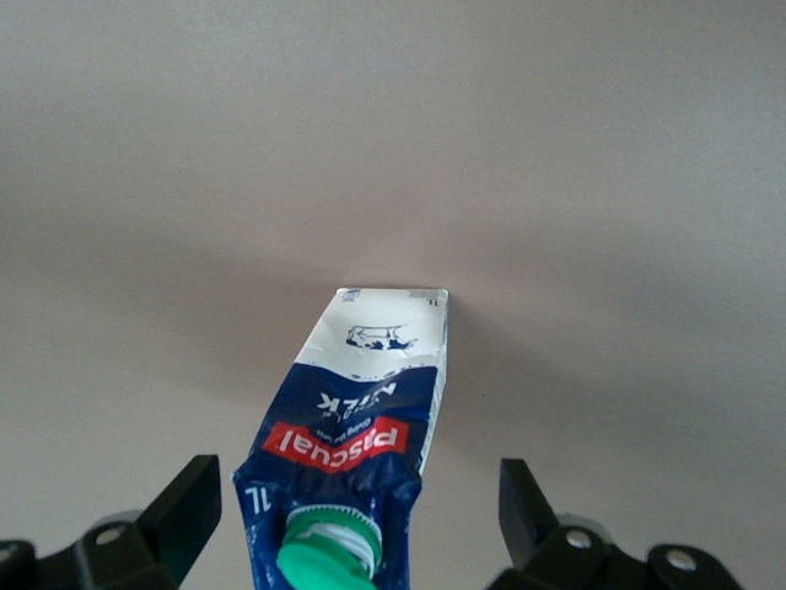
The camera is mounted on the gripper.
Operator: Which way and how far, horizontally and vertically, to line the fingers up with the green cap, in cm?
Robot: Left by 1.3 cm; down by 1.4 cm.
